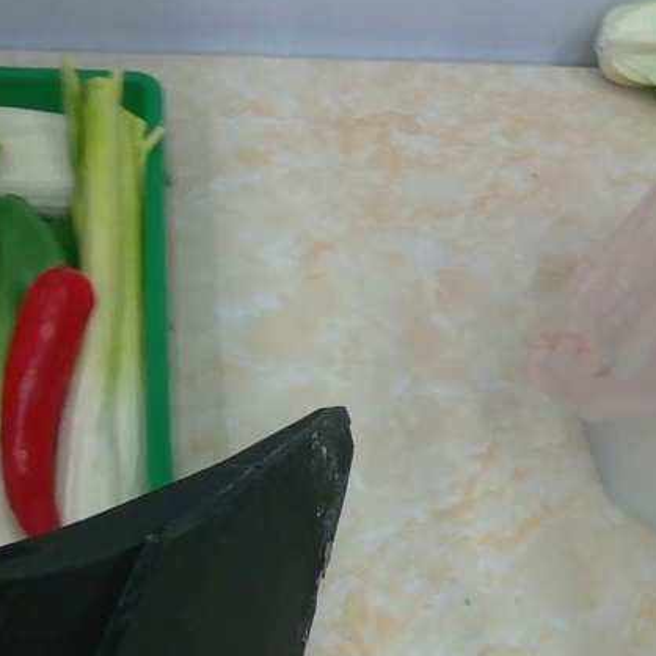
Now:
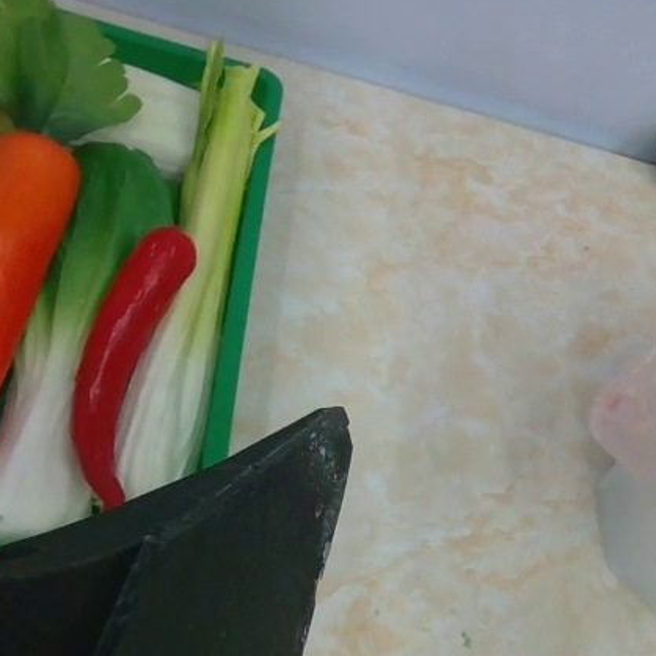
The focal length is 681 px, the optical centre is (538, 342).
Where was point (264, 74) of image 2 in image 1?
[136, 78]
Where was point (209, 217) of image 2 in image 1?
[102, 245]
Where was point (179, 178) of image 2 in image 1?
[68, 210]
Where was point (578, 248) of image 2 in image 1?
[526, 178]
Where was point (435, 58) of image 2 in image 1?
[329, 12]
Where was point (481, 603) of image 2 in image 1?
[480, 568]
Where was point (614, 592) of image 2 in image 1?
[621, 526]
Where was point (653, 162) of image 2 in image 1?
[593, 64]
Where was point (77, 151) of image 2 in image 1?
out of view
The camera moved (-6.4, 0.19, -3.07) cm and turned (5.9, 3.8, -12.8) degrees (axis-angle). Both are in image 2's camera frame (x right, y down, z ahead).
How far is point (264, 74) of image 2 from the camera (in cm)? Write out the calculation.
Same point in image 1: (136, 78)
Lens distortion: small
Corrected for the turn = (136, 78) rotated by (-5.9, -3.8, 12.8) degrees = (153, 61)
Parallax in x = 153 - 264 = -111 px
Pixels from centre = 153 - 538 = -385 px
Depth = (focal length * move right - pixels from centre * move ahead) / parallax = (681 * (-6.4) - (-385) * (-3.07)) / (-111) = (-4358.4 - 1181.95) / (-111) = -5540.35 / (-111) = 49.9 cm
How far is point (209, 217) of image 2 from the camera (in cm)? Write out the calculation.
Same point in image 1: (102, 245)
Lens distortion: small
Corrected for the turn = (102, 245) rotated by (-5.9, -3.8, 12.8) degrees = (70, 211)
Parallax in x = 70 - 209 = -139 px
Pixels from centre = 70 - 538 = -468 px
Depth = (focal length * move right - pixels from centre * move ahead) / parallax = (681 * (-6.4) - (-468) * (-3.07)) / (-139) = (-4358.4 - 1436.76) / (-139) = -5795.16 / (-139) = 41.7 cm
